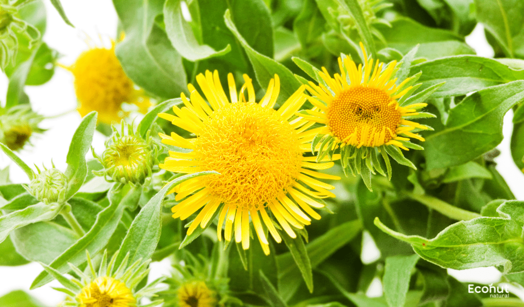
Quick check: the small green bud cluster @ 128,157 wider than 30 mm? Write 1 for yes and 0 for no. Answer: 0
How much is the width of the large yellow flower head @ 245,160? (Unit: millimeters) Answer: That'd be about 38 mm.
Teleop here, how wide is the flower center disc @ 248,154 so I can set the jaws? (Unit: millimeters) Answer: About 21 mm.
